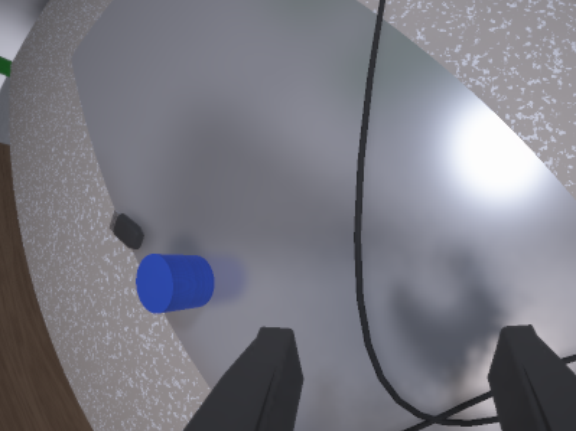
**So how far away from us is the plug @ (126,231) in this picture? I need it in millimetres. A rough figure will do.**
226

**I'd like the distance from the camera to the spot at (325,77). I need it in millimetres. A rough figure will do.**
181

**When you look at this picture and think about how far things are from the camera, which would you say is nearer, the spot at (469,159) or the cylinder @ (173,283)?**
spot at (469,159)

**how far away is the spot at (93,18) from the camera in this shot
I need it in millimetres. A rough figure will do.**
344

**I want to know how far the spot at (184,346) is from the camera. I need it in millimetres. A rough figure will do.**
205

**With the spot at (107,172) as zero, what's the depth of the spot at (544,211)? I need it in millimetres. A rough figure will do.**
-138

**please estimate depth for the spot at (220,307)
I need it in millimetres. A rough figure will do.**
194

